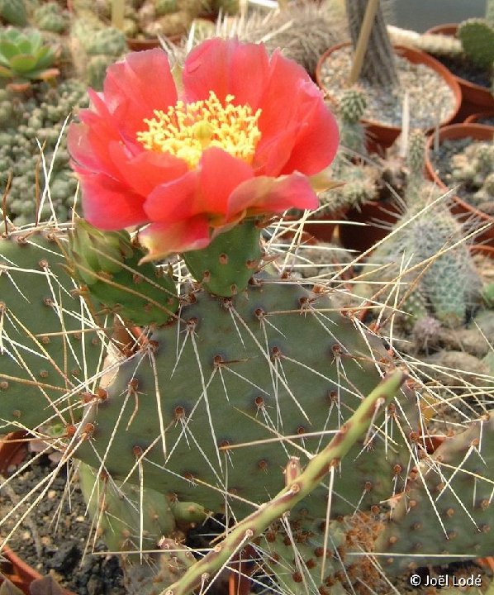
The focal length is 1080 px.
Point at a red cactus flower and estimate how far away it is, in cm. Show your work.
Position in the image: (200, 143)
Edge pixels: (76, 170), (331, 116)
Size in the image = √((331 - 76)² + (170 - 116)²) = 261 px
True size ≈ 7.9 cm
Distance = focal length · true size / size in the image = 1080 · 7.9 / 261 = 32.7 cm
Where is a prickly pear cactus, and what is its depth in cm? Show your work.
Position in the image: (246, 401)
Edge pixels: (87, 418), (412, 398)
Size in the image = √((412 - 87)² + (418 - 398)²) = 326 px
True size ≈ 11.6 cm
Distance = focal length · true size / size in the image = 1080 · 11.6 / 326 = 38.4 cm
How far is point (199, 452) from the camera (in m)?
0.393
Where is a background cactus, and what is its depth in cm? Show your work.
Position in the image: (425, 253)
Edge pixels: (412, 130), (445, 324)
Size in the image = √((445 - 412)² + (324 - 130)²) = 197 px
True size ≈ 11.2 cm
Distance = focal length · true size / size in the image = 1080 · 11.2 / 197 = 61.4 cm
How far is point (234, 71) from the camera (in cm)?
34.2
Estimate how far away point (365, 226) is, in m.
0.694
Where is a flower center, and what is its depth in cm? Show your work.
Position in the image: (203, 129)
Edge pixels: (137, 134), (256, 127)
Size in the image = √((256 - 137)² + (134 - 127)²) = 119 px
True size ≈ 3.7 cm
Distance = focal length · true size / size in the image = 1080 · 3.7 / 119 = 33.6 cm
